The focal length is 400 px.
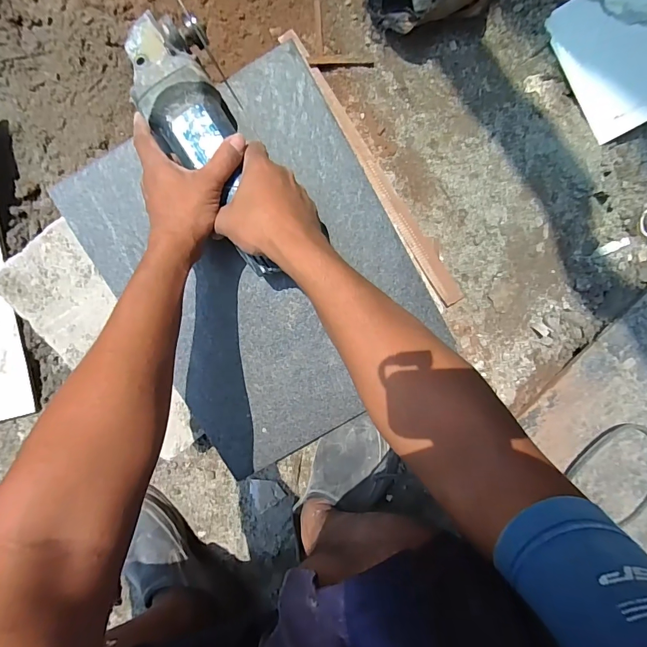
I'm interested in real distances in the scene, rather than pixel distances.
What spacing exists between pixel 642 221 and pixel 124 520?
70.0cm

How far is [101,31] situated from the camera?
1.657 feet

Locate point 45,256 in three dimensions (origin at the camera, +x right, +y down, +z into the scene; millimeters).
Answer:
(-320, -77, 458)

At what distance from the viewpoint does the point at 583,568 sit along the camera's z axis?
0.20 meters

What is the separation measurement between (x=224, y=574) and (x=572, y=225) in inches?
27.16

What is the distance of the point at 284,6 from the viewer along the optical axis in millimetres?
506

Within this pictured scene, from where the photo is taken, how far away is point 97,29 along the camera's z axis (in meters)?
0.50

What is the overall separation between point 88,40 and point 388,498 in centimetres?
72.9

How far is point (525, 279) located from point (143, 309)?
46.9 centimetres

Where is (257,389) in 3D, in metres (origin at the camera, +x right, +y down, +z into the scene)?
(-0.078, 0.078, 0.473)

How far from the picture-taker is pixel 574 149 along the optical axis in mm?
485

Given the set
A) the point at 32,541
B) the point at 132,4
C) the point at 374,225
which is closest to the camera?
the point at 32,541

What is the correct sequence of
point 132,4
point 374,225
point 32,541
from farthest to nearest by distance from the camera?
1. point 132,4
2. point 374,225
3. point 32,541

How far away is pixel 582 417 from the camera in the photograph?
534 mm

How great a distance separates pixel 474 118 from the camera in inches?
19.91

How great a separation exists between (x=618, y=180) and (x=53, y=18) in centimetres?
76.0

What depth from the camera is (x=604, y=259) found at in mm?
556

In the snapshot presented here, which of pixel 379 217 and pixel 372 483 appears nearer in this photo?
pixel 379 217

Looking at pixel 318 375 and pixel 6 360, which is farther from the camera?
pixel 6 360

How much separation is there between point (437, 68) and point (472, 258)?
244 mm

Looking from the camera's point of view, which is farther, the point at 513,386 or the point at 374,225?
the point at 513,386

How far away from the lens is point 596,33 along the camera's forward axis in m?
0.48

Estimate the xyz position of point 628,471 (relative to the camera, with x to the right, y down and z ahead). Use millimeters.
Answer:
(425, 207, 556)
